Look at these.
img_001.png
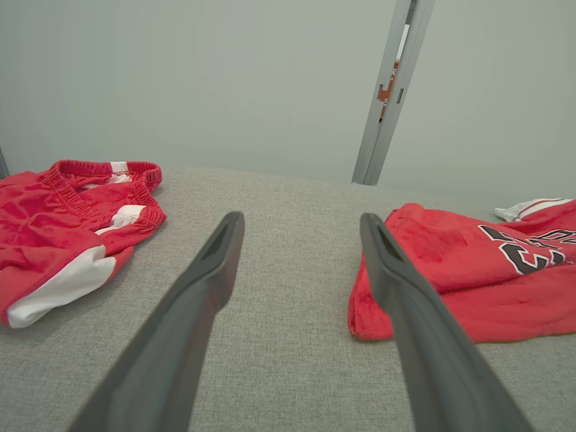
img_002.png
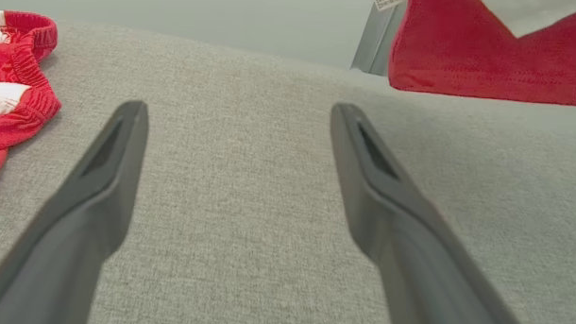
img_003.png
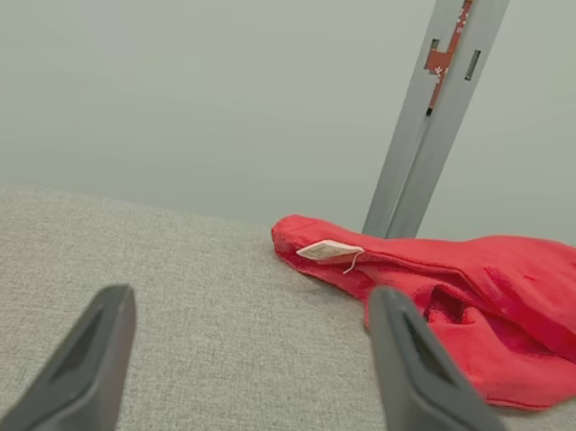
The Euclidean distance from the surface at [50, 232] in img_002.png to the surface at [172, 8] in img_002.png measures 722 millimetres.
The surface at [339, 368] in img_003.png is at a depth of 311 millimetres.
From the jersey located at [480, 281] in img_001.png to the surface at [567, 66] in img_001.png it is 761 millimetres.
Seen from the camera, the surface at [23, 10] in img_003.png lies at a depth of 672 millimetres.
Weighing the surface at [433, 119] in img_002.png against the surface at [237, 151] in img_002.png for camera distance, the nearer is the surface at [237, 151] in img_002.png.
